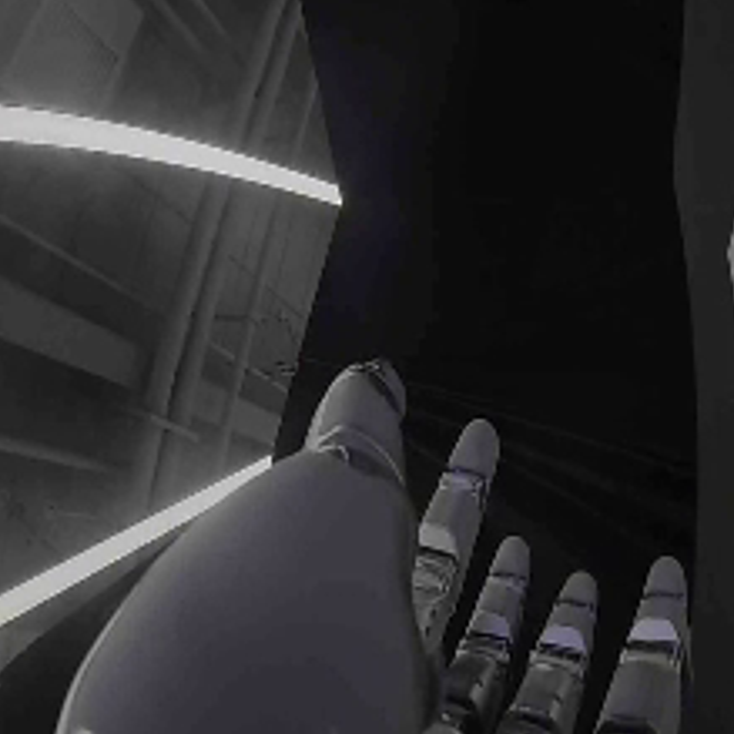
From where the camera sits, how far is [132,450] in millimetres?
2258

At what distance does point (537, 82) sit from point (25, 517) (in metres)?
2.663

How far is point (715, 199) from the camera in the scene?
1.306ft

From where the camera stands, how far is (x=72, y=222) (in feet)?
6.103

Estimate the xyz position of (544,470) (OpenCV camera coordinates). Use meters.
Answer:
(0.422, 0.187, 1.024)

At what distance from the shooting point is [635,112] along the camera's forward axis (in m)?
1.041

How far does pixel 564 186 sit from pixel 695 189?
0.861 m

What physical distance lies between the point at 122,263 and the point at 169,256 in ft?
0.904

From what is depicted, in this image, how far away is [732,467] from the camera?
297 millimetres

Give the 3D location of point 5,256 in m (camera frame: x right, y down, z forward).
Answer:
(-1.581, -0.448, 1.613)

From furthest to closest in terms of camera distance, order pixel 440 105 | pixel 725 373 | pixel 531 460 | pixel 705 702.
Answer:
pixel 440 105 → pixel 531 460 → pixel 725 373 → pixel 705 702

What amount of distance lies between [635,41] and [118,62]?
2.240 meters

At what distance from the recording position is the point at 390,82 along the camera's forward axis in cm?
142.7

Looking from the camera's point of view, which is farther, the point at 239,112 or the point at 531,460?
the point at 239,112

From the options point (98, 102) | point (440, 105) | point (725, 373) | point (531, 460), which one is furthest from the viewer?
point (98, 102)

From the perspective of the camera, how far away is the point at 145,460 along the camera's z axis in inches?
80.98

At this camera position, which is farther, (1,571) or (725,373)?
(1,571)

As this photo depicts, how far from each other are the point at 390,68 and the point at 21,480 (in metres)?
2.253

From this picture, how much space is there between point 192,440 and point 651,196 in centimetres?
207.0

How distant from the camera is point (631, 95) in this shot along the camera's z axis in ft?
3.350

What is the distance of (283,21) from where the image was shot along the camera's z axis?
2498 millimetres

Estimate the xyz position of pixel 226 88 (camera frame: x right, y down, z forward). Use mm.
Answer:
(-813, -1364, 2509)

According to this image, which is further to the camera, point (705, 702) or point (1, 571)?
point (1, 571)
